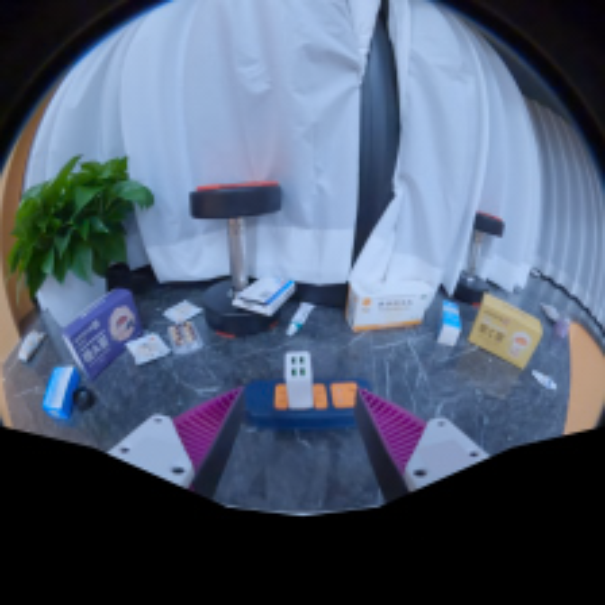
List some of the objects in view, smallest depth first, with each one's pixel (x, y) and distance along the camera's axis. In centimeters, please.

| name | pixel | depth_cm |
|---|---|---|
| white USB charger | [298, 382] | 23.9 |
| blue orange power strip | [266, 401] | 26.7 |
| black dumbbell | [233, 203] | 31.3 |
| blue white box | [452, 325] | 40.3 |
| pill blister pack | [185, 338] | 40.8 |
| blue white box | [266, 295] | 40.9 |
| white orange medicine box | [403, 303] | 44.3 |
| white tube | [303, 311] | 50.3 |
| black dumbbell | [471, 290] | 55.8 |

